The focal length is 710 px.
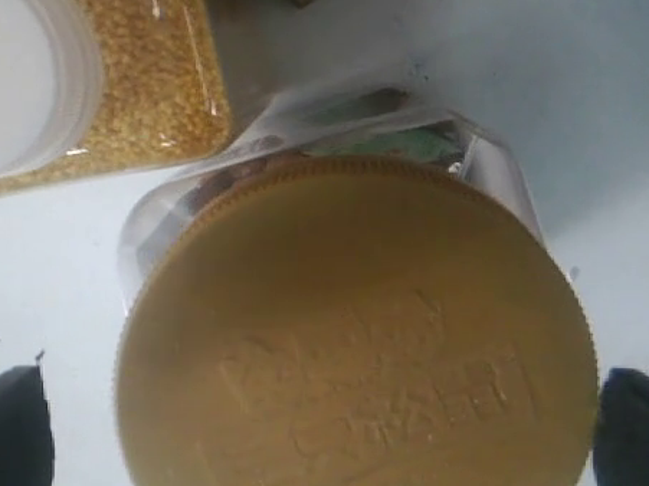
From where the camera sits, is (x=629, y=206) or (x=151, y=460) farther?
(x=629, y=206)

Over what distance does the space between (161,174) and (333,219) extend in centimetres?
17.1

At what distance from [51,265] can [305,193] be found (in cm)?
20.2

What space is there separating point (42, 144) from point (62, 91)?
0.45 inches

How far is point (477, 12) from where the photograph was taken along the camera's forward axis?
27.2cm

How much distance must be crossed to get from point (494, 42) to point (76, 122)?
18.9 centimetres

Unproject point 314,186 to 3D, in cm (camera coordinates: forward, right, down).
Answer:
(13.1, -0.2, -1.1)

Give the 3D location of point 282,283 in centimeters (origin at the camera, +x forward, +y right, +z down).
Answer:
(13.6, -0.8, 0.8)

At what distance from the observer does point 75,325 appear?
305mm

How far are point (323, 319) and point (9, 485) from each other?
0.196ft

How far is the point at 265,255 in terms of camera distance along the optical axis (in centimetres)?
13.4

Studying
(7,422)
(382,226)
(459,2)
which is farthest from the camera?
(459,2)

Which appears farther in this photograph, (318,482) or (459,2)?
(459,2)

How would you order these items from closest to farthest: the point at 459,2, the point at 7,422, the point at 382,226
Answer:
the point at 7,422, the point at 382,226, the point at 459,2

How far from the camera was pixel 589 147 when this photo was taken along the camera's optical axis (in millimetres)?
283

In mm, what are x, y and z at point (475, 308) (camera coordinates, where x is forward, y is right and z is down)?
(136, 29, 12)

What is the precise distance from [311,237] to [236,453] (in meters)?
0.047

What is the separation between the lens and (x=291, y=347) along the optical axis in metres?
0.139

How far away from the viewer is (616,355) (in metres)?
0.302

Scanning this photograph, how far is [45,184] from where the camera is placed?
15.7cm

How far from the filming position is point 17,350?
1.011 feet

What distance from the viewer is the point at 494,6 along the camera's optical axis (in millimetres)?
272

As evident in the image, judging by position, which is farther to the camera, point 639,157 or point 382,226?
point 639,157
